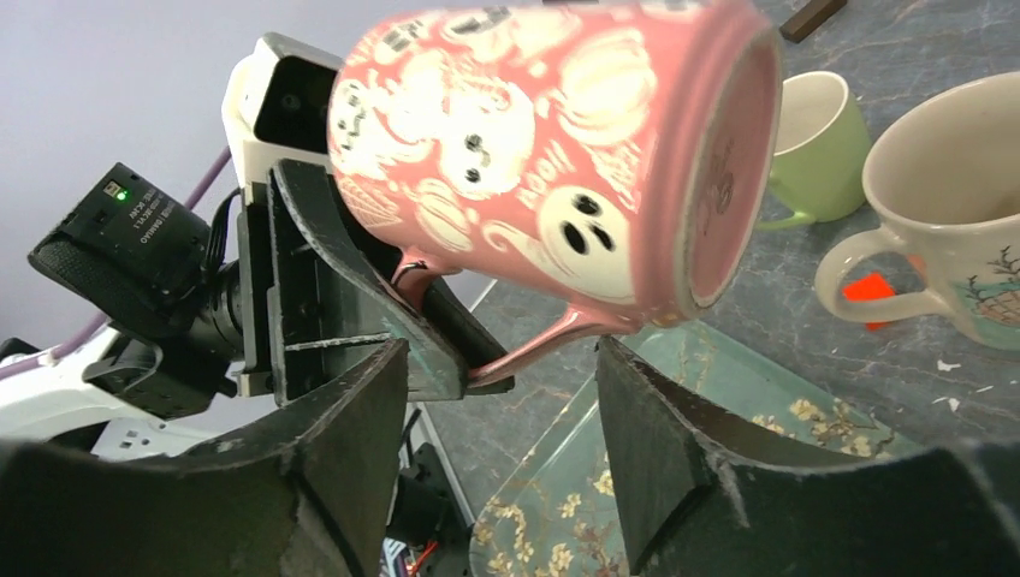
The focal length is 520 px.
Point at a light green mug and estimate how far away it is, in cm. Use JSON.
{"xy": [823, 141], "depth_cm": 36.4}
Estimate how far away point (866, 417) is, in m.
0.327
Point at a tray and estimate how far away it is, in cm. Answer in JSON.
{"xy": [546, 528], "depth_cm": 45.8}
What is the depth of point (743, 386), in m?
0.400
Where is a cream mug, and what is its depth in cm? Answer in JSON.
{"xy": [943, 159], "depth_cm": 28.3}
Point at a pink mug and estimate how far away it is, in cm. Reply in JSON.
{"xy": [553, 131], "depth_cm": 11.6}
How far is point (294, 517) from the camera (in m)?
0.068
